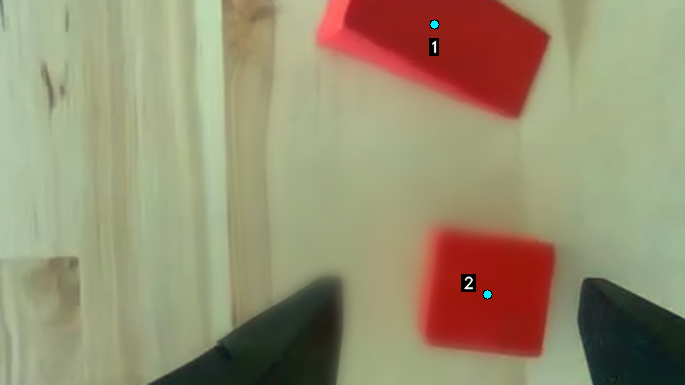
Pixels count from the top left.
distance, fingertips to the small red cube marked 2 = 1.3 inches
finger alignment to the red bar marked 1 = left 0.3 inches and up 2.0 inches
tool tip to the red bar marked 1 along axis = 2.6 inches
